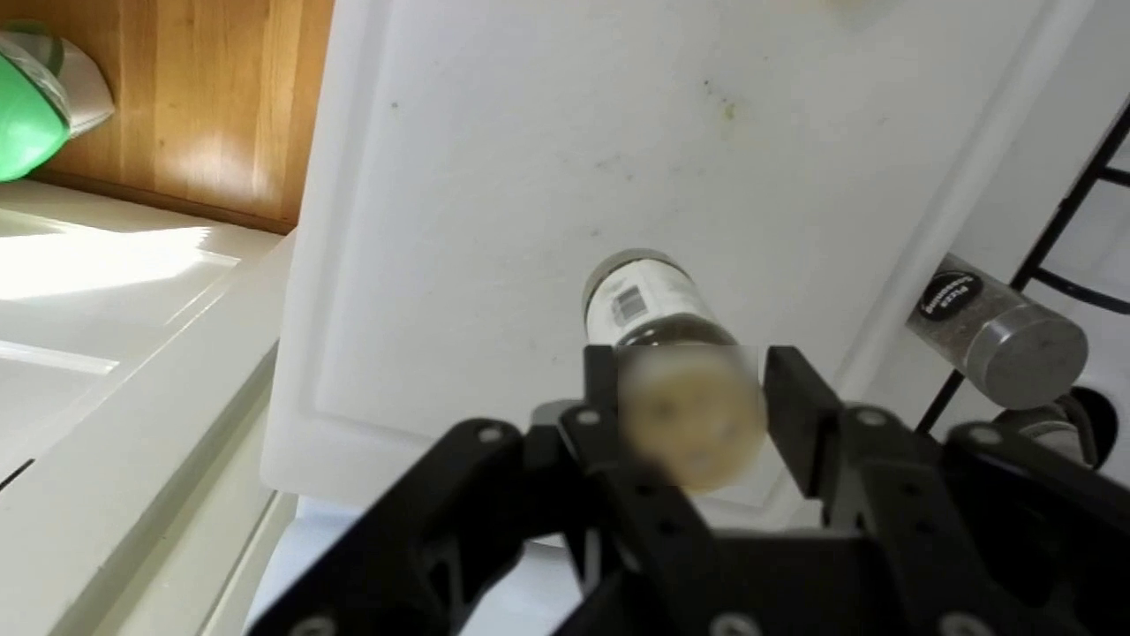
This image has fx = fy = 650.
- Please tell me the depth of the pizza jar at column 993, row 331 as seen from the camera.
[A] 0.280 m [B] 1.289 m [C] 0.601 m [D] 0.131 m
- [A]
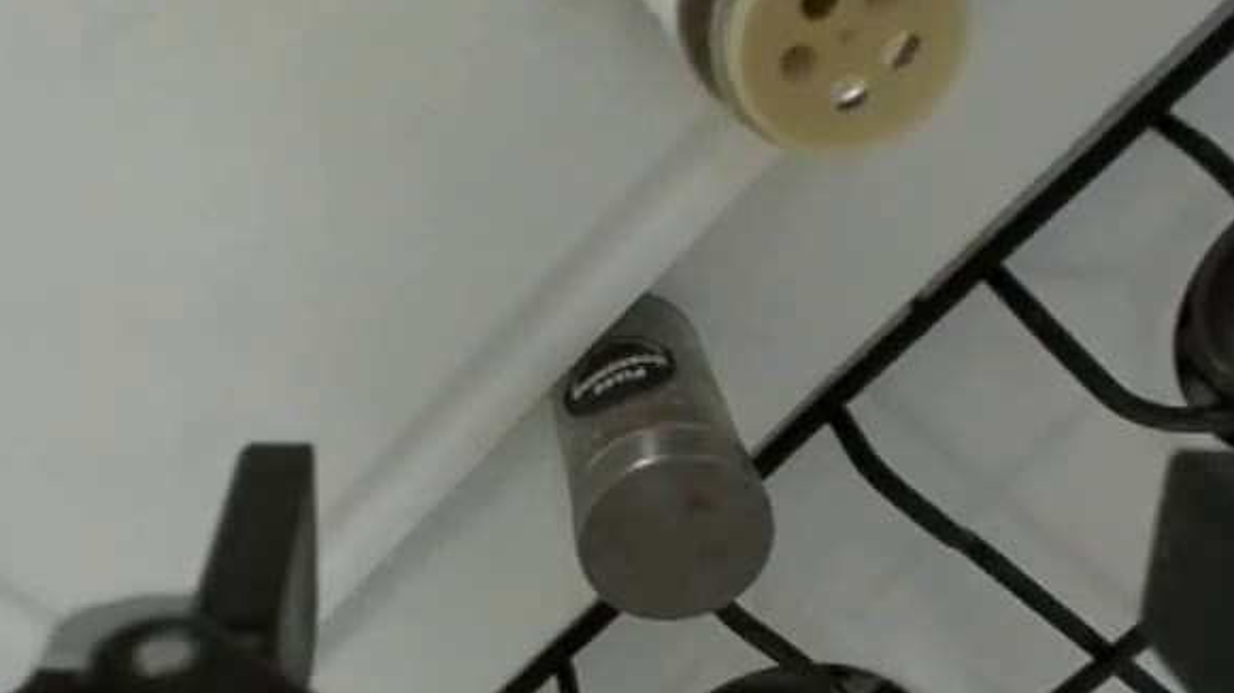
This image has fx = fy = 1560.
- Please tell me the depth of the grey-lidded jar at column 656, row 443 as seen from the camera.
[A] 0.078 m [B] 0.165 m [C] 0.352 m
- [C]
